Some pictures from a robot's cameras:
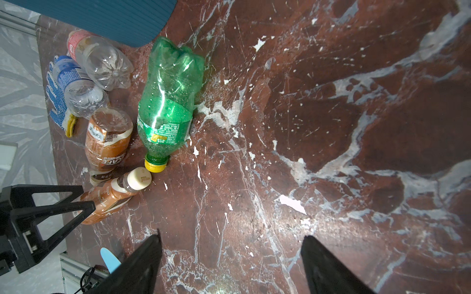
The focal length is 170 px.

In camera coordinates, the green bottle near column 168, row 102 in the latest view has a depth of 17.3 cm.
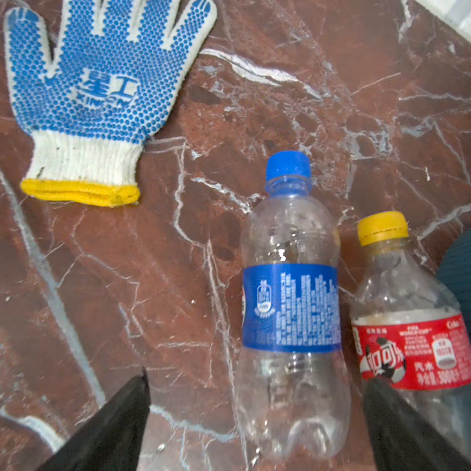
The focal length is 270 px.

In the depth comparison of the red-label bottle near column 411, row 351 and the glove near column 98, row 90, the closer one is the red-label bottle.
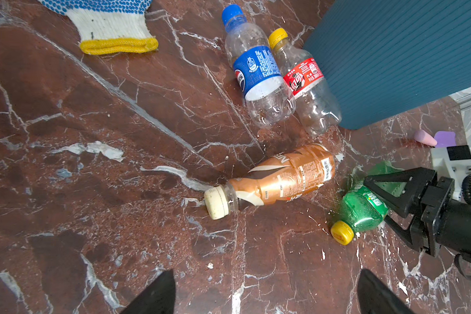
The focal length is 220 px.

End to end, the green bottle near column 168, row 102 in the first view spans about 15.7 cm.
